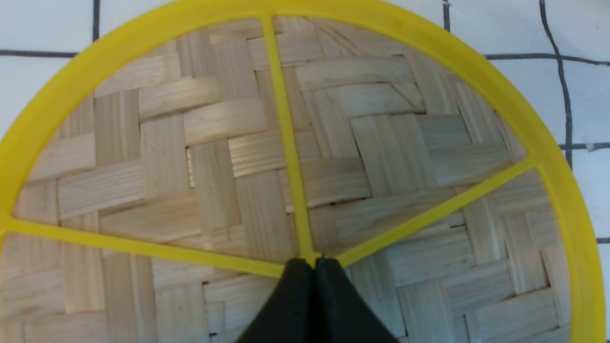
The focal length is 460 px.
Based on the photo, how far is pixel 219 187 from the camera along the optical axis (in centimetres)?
14.5

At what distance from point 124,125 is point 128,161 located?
0.044 feet

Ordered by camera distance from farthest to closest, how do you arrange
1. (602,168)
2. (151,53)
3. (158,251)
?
(602,168) → (151,53) → (158,251)

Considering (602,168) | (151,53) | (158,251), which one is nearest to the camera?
(158,251)

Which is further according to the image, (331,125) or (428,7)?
(428,7)

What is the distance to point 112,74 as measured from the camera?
0.164 metres

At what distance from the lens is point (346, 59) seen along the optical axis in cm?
17.0

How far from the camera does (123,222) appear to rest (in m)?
0.144

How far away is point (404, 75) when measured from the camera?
17.2cm

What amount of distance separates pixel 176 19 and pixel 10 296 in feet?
0.358

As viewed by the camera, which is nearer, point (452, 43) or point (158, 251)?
point (158, 251)

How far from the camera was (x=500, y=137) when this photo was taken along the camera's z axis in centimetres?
17.2

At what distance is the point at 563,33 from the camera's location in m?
0.204

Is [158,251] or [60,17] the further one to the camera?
[60,17]

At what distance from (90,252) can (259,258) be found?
5.3 cm

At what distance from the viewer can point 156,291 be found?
0.137 metres

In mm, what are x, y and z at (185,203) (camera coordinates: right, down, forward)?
(-38, 10, 144)

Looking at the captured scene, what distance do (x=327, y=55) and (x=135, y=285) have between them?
102mm

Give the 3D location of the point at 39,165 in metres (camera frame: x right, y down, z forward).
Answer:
(-0.088, -0.002, 0.153)

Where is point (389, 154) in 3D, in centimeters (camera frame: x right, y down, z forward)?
(2.9, -0.6, 15.6)

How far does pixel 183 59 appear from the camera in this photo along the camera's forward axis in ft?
0.540

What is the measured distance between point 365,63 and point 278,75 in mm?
33

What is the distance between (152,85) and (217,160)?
38 millimetres
